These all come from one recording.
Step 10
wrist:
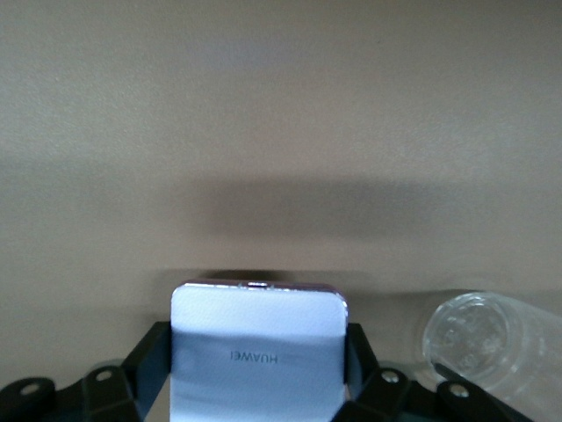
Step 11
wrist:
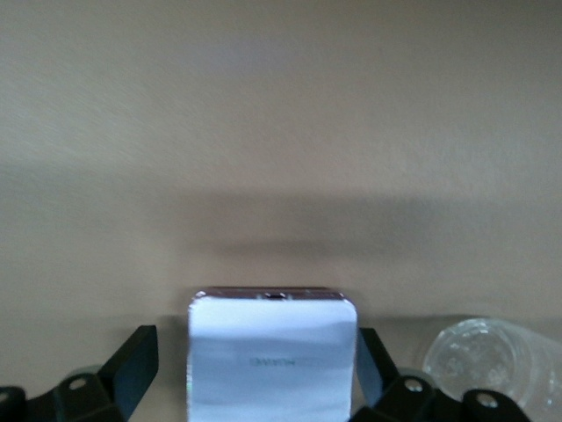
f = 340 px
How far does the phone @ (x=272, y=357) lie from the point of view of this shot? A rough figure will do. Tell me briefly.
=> Around 150 millimetres.
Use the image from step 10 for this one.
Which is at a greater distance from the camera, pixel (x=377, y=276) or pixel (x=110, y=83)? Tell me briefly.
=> Pixel (x=377, y=276) lies farther out.
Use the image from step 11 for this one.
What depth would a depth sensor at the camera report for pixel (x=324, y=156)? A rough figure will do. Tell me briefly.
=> Roughly 161 millimetres from the viewpoint.
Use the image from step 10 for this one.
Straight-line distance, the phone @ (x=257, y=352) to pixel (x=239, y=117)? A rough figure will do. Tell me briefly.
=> About 107 millimetres apart.
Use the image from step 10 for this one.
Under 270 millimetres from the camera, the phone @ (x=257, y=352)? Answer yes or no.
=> yes
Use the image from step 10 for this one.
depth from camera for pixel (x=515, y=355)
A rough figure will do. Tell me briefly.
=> About 202 millimetres.
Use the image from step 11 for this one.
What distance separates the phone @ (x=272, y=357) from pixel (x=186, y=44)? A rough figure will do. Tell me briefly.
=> About 143 millimetres apart.
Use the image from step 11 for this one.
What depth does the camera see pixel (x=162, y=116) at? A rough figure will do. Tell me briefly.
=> Roughly 150 millimetres.
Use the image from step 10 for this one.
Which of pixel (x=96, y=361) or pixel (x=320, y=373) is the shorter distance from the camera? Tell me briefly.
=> Pixel (x=320, y=373), I think.
